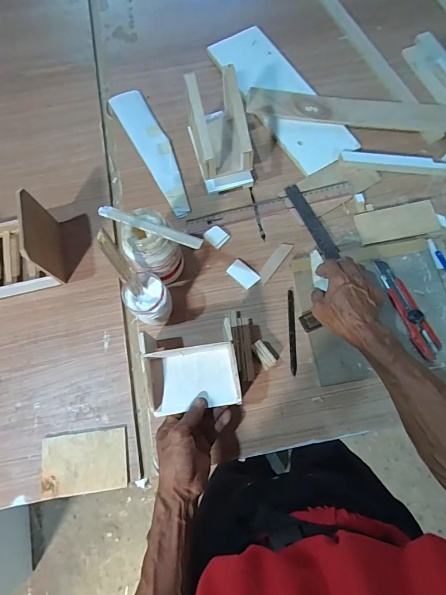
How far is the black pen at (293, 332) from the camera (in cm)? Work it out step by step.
Opposite edges: (290, 289), (294, 377)
Actual span parallel to the image plane ≈ 14.1 cm
Span in pixels = √((294 − 290)² + (377 − 289)²) = 88 px
Focal length ≈ 350 px
Depth = focal length × actual span / span in pixels = 350 × 14.1 / 88 = 56.1 cm
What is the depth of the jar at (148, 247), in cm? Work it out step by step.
Opposite edges: (133, 212), (181, 273)
Actual span parallel to the image plane ≈ 12.1 cm
Span in pixels = √((181 − 133)² + (273 − 212)²) = 78 px
Depth = focal length × actual span / span in pixels = 350 × 12.1 / 78 = 54.3 cm
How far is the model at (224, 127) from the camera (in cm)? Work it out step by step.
Opposite edges: (193, 72), (220, 192)
Actual span parallel to the image plane ≈ 21.0 cm
Span in pixels = √((220 − 193)² + (192 − 72)²) = 123 px
Depth = focal length × actual span / span in pixels = 350 × 21.0 / 123 = 59.8 cm
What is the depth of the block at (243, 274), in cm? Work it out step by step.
Opposite edges: (231, 264), (256, 284)
Actual span parallel to the image plane ≈ 5.5 cm
Span in pixels = √((256 − 231)² + (284 − 264)²) = 32 px
Depth = focal length × actual span / span in pixels = 350 × 5.5 / 32 = 60.2 cm
